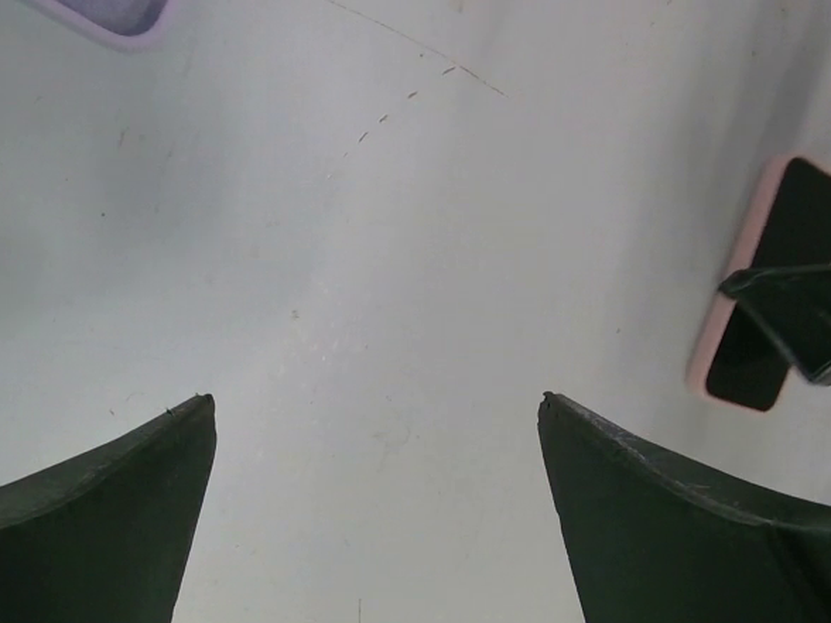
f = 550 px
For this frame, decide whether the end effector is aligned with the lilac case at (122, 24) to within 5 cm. No
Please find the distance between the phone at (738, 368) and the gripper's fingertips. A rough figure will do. Approx. 29 cm
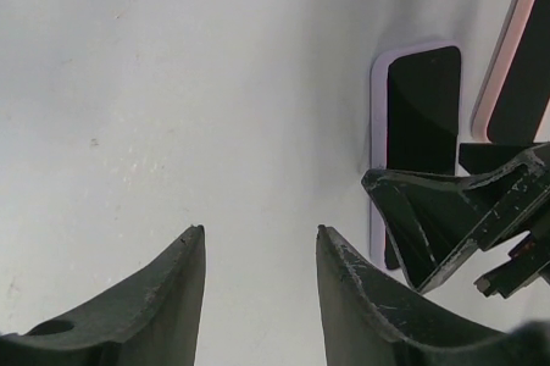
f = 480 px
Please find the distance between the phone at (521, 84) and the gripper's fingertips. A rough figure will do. Approx. 30 cm
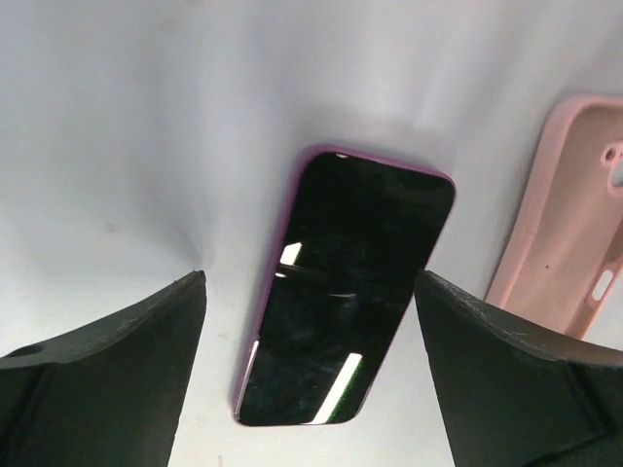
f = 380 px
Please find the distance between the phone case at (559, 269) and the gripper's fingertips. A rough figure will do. Approx. 14 cm
